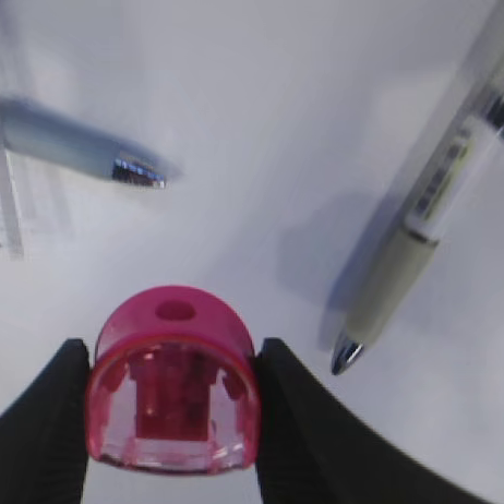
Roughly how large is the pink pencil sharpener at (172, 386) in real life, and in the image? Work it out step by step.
Actual span: about 4.0 cm
Edge pixels: (172, 286), (172, 472)
Span in the image = 472 - 286 = 186 px
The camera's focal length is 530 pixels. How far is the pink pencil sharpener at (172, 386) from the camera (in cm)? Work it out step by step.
Depth = focal length * actual span / span in the image = 530 * 4.0 / 186 = 11.4 cm
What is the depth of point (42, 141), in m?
0.160
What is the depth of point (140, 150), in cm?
16.6
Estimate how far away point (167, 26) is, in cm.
15.0
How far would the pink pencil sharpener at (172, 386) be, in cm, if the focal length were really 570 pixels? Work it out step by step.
Depth = focal length * actual span / span in the image = 570 * 4.0 / 186 = 12.3 cm
